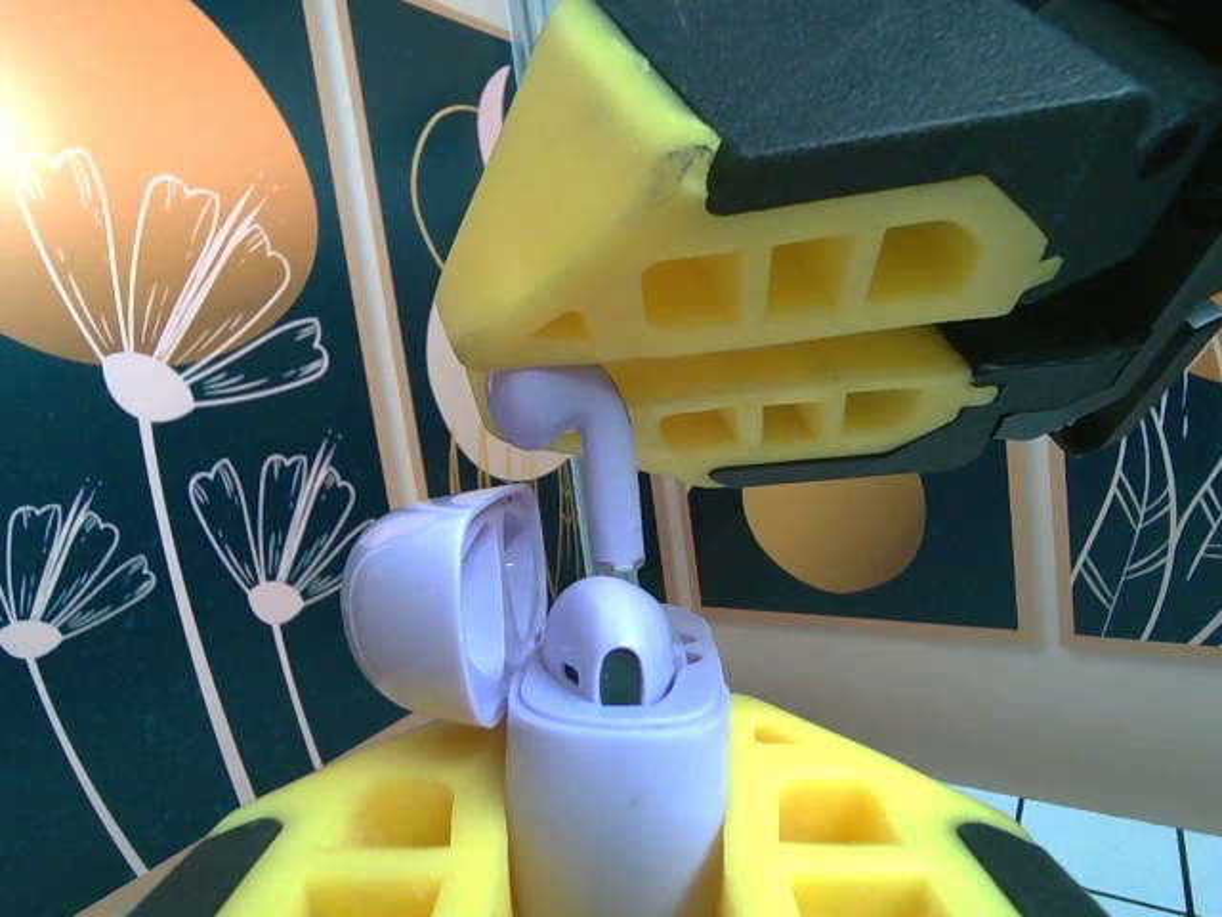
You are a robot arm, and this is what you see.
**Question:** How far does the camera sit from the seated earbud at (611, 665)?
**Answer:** 7 centimetres

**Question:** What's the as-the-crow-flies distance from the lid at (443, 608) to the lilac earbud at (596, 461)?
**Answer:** 3 centimetres

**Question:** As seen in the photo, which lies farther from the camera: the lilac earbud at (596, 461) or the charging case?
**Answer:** the lilac earbud

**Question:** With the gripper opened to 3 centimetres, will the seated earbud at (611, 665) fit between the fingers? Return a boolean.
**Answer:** true

